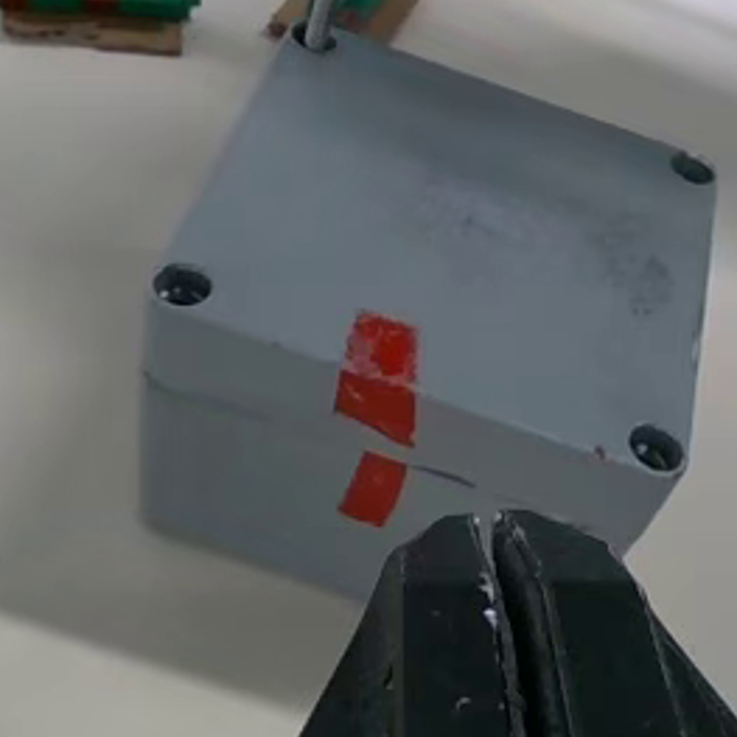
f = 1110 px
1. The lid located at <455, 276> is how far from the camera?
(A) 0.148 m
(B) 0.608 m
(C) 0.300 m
(A) 0.148 m
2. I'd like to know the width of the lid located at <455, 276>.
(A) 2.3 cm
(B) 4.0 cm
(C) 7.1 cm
(C) 7.1 cm
